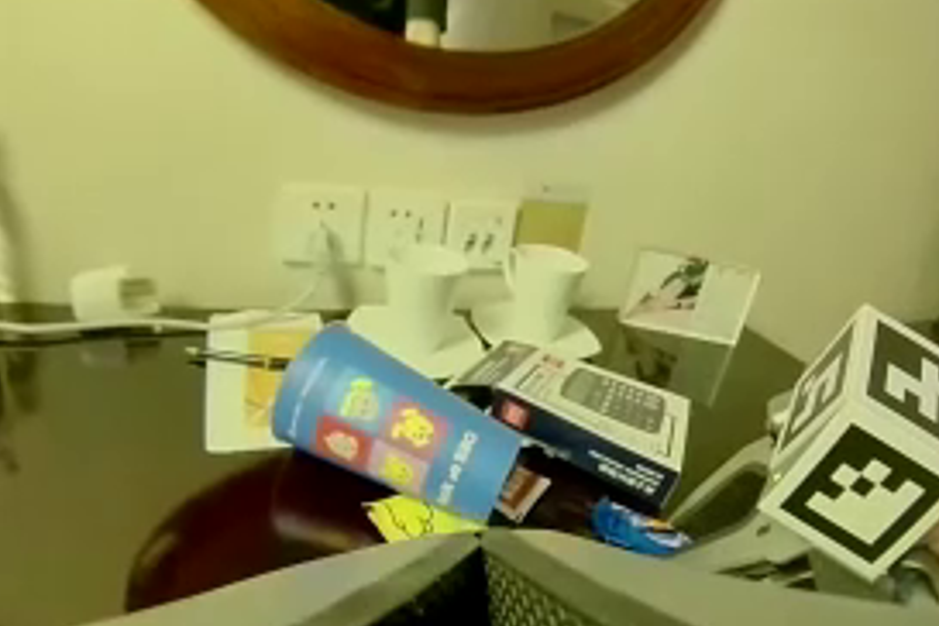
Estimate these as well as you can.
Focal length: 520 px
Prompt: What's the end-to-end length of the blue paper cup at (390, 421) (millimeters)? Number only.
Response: 154

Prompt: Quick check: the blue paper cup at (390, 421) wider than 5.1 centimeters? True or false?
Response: True.

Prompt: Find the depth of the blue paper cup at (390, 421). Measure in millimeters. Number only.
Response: 313

